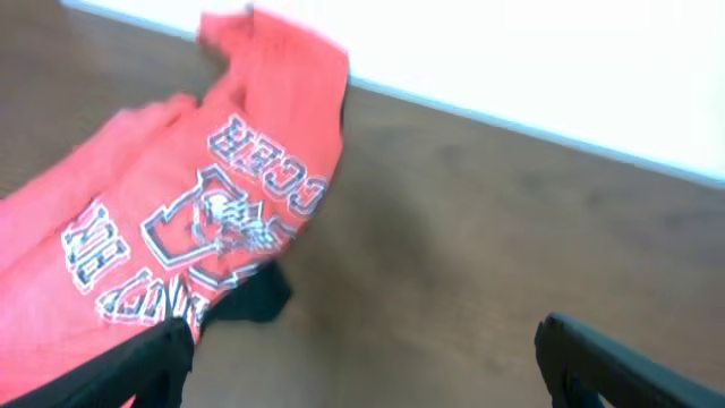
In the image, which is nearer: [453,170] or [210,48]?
[453,170]

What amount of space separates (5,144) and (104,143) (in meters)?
0.127

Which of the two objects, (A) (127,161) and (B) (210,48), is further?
(B) (210,48)

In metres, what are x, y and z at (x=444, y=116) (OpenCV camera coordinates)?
(0.113, -0.126, 0.522)

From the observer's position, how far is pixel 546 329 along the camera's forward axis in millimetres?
91

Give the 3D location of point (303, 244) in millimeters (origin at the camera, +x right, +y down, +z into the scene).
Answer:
(-65, 41, 388)

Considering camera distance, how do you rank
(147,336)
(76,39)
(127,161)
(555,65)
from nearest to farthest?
(147,336) < (127,161) < (555,65) < (76,39)

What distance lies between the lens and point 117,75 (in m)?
0.476

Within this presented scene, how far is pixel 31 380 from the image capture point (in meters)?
0.269

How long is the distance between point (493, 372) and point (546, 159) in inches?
11.88

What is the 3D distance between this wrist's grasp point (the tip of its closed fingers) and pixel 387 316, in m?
0.277

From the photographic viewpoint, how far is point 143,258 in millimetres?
325

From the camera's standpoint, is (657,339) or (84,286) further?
(657,339)

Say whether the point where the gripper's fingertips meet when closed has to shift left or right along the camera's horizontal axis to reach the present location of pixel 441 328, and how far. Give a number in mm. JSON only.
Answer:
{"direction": "right", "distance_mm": 76}

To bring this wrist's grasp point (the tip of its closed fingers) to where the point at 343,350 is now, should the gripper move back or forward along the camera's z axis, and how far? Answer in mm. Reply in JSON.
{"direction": "forward", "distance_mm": 243}

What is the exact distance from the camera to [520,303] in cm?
38.8

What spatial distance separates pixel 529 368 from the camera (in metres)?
0.354

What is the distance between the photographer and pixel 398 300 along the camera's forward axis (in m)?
0.371

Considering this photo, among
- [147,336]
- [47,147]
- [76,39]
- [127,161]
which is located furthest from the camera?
[76,39]

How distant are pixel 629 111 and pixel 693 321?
0.869 ft

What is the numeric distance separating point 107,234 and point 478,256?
372mm

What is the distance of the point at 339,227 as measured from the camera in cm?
40.5

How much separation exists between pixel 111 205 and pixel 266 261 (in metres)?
0.155

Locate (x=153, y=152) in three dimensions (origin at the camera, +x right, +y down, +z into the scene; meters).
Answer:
(-0.215, -0.053, 0.371)

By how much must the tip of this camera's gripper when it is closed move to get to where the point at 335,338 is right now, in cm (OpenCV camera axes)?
(-2.6, 9.1, 24.8)

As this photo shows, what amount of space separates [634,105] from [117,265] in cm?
61.5

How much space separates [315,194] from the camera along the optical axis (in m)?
0.409
